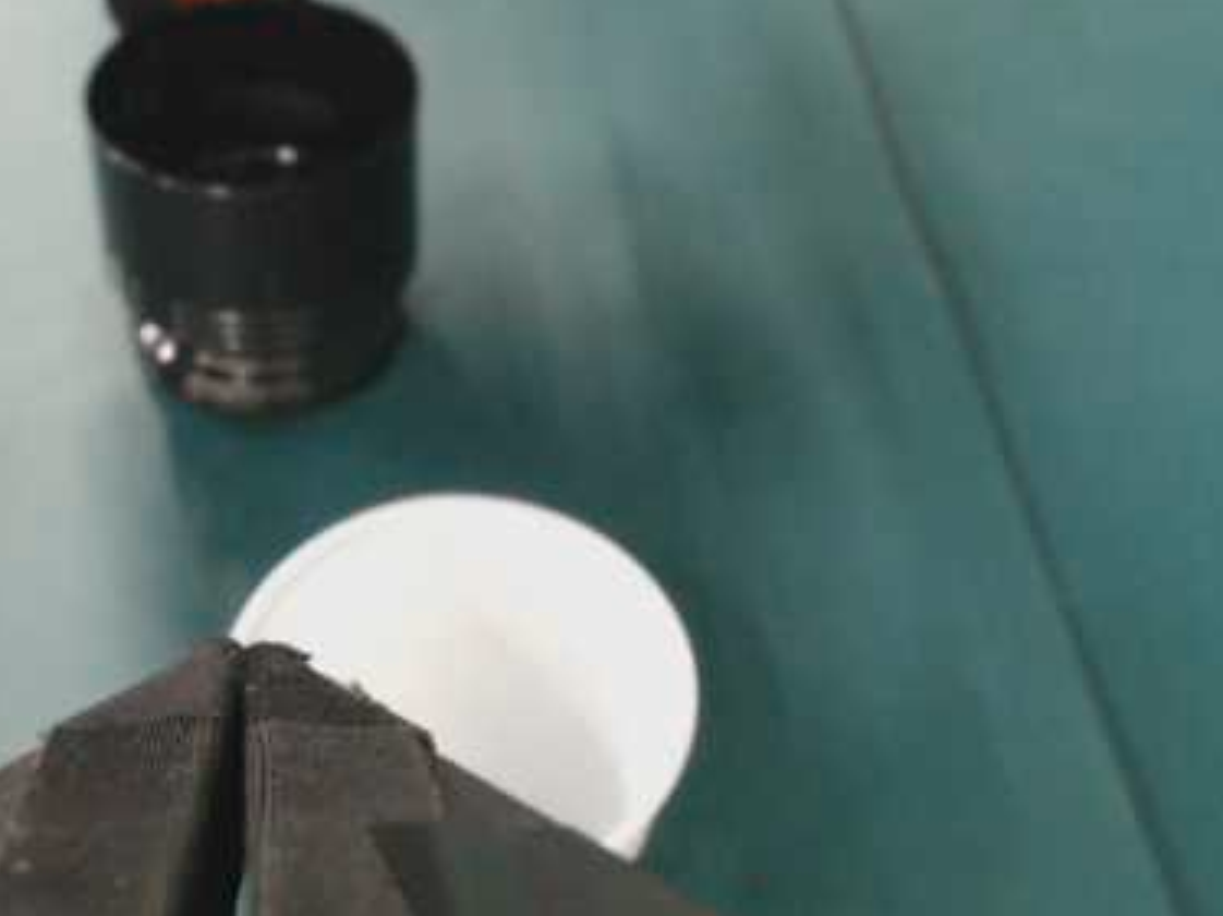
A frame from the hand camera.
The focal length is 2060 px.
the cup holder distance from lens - 0.381 meters
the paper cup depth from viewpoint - 0.366 meters
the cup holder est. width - 0.062 meters
